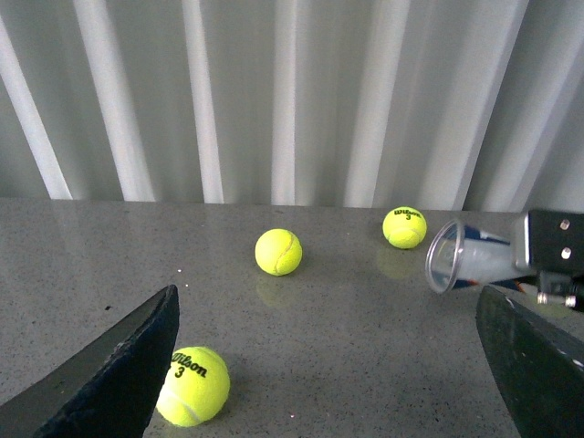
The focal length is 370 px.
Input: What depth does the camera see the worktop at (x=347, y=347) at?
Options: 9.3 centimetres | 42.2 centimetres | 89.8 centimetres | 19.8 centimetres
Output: 42.2 centimetres
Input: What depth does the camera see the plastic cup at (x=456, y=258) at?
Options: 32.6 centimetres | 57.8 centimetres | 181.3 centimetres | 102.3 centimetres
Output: 32.6 centimetres
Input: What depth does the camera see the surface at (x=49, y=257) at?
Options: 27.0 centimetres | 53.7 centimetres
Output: 53.7 centimetres
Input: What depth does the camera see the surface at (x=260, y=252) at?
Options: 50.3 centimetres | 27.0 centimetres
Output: 50.3 centimetres
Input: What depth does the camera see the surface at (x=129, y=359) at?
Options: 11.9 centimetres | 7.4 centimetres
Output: 7.4 centimetres
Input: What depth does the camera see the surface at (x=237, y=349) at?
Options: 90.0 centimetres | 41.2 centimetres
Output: 41.2 centimetres
